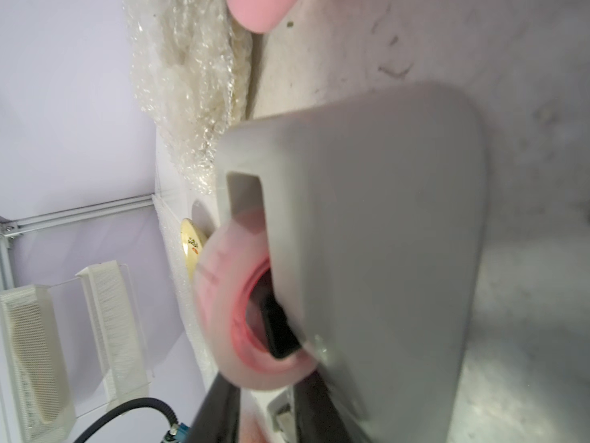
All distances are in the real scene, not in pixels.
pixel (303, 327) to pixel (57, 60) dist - 43cm
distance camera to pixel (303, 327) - 6cm
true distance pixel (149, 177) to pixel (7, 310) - 41cm
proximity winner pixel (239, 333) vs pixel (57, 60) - Pixel (239, 333)
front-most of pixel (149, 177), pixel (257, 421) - Pixel (257, 421)
